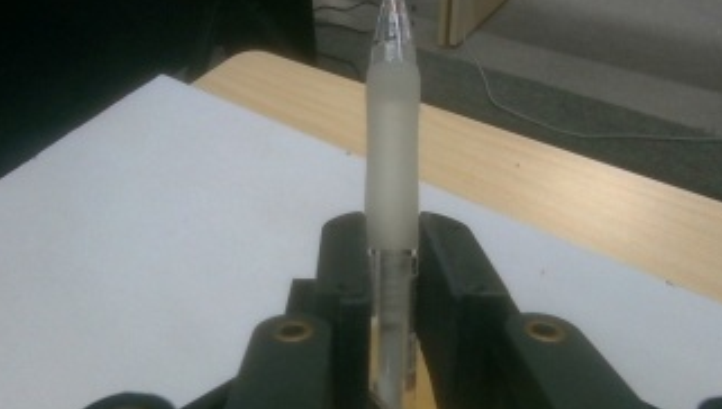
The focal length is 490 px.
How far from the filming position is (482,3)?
1717mm

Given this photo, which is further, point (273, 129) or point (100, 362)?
point (273, 129)

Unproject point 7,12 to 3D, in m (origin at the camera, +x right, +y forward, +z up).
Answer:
(-0.525, 0.715, 0.286)

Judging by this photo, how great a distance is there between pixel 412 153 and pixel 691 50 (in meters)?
1.909

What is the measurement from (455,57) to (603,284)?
1.507m

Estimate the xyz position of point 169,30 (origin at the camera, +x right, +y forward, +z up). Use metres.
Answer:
(-0.451, 1.149, 0.410)

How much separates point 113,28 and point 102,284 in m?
0.849

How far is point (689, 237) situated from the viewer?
0.965ft

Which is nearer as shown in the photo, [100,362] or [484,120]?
[100,362]

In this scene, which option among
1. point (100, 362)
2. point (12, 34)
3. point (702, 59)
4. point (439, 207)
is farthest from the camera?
point (702, 59)

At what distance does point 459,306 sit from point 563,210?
0.266 meters

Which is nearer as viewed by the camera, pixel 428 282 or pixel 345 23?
pixel 428 282

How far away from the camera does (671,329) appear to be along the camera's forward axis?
232 mm

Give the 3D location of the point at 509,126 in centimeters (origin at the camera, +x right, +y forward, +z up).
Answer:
(41.8, 139.8, 21.8)

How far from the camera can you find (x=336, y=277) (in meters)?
0.078

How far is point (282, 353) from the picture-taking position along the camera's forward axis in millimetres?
65

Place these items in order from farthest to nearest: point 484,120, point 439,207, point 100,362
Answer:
point 484,120
point 439,207
point 100,362

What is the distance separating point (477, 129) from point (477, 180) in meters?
0.058

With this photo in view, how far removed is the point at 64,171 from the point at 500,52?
155.4cm

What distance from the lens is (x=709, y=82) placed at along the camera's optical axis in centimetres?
148.5

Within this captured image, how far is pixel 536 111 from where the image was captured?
1436 millimetres

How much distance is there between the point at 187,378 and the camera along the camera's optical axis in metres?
0.227

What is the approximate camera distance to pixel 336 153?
0.334m
